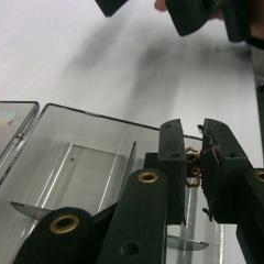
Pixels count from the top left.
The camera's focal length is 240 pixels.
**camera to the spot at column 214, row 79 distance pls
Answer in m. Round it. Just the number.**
0.25

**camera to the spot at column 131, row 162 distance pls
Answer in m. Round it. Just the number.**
0.18

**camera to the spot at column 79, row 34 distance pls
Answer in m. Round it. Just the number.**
0.28

